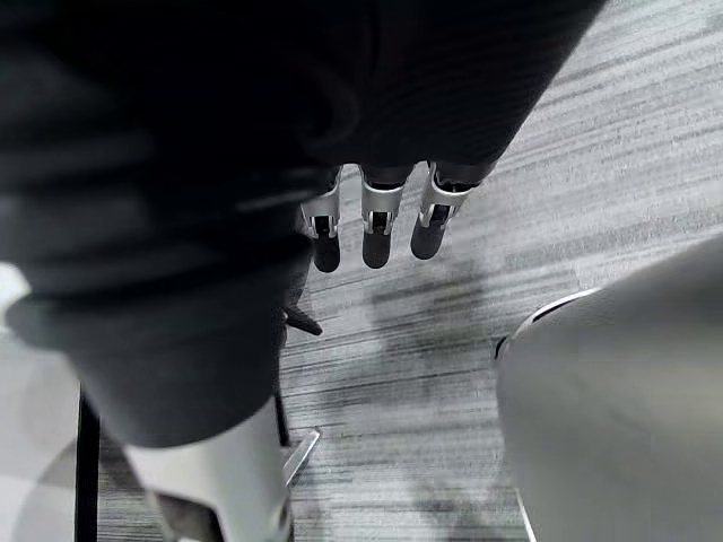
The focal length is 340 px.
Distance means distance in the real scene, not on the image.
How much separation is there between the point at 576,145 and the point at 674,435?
21.93 inches

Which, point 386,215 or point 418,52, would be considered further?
point 386,215

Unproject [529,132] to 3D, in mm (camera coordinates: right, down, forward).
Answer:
(288, -246, 554)

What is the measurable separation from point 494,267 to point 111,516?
0.958 m

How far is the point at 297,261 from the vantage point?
6.0 centimetres

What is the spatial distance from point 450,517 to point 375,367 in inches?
9.67

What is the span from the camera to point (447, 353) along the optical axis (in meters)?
0.550

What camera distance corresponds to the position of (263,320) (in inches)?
2.32

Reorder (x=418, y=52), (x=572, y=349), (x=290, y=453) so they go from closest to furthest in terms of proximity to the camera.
(x=418, y=52), (x=572, y=349), (x=290, y=453)

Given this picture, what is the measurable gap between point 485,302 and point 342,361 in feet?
0.876

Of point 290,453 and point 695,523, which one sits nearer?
point 695,523

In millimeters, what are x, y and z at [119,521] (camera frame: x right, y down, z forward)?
(-510, 521, 736)

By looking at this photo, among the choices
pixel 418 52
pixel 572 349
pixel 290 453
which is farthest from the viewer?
pixel 290 453

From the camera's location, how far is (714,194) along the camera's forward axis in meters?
0.446

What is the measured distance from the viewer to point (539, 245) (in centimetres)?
51.9

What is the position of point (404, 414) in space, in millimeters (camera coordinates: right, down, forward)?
(87, 217, 561)

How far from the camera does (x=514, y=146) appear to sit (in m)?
0.559

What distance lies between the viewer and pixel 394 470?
552mm

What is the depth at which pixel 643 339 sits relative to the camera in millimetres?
110

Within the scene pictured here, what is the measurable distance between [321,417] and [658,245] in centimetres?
57.9

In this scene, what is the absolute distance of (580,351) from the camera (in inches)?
5.14

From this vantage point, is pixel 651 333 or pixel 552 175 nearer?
pixel 651 333

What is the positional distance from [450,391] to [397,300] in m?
0.170
